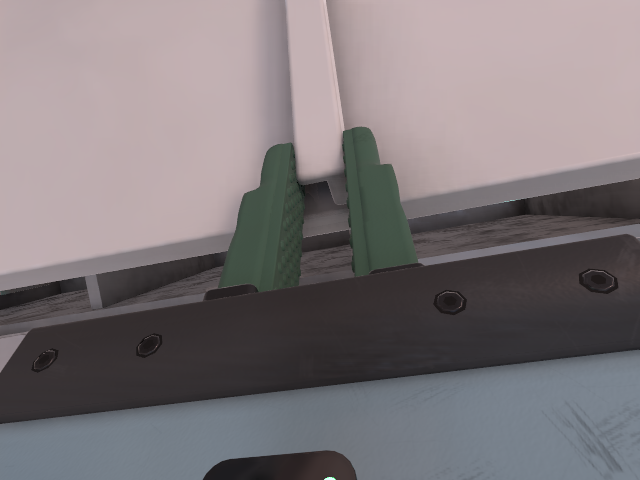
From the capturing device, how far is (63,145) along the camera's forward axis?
206mm

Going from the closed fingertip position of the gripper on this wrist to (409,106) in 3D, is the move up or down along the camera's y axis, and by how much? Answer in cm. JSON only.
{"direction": "up", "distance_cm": 2.6}

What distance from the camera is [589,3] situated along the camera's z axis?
0.17 m

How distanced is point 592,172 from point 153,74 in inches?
8.47

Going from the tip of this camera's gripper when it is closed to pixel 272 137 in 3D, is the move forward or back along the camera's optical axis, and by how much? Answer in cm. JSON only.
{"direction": "forward", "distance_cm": 2.6}

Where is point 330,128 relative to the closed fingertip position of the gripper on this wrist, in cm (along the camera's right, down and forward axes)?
(0.3, -0.9, -0.8)

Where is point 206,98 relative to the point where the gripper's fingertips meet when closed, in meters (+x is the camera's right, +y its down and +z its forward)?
(-0.058, -0.040, 0.048)

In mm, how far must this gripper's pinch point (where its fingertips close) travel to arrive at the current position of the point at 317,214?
21

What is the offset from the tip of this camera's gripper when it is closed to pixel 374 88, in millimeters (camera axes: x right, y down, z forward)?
(23, -37, 26)

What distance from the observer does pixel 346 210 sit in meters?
0.15

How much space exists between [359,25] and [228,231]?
0.12 meters

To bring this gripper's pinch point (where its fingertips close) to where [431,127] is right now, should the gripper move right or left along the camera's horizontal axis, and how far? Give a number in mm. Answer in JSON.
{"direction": "right", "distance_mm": 44}

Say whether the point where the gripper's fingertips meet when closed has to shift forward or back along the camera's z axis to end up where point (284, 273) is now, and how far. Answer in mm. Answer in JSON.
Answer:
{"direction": "back", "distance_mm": 48}

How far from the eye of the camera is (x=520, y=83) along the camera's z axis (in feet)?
0.52

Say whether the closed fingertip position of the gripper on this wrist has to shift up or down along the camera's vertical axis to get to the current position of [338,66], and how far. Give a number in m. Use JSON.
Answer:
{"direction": "up", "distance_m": 0.052}

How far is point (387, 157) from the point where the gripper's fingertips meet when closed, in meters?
0.03

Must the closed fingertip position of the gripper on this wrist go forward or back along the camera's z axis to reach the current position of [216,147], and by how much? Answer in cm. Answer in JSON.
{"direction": "forward", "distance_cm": 3.1}

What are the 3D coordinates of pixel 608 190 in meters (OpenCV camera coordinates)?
(0.336, -0.058, 0.456)

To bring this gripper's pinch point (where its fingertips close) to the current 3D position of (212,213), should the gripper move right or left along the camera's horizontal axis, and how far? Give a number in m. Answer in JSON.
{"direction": "left", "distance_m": 0.046}

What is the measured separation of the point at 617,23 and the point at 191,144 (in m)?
0.19
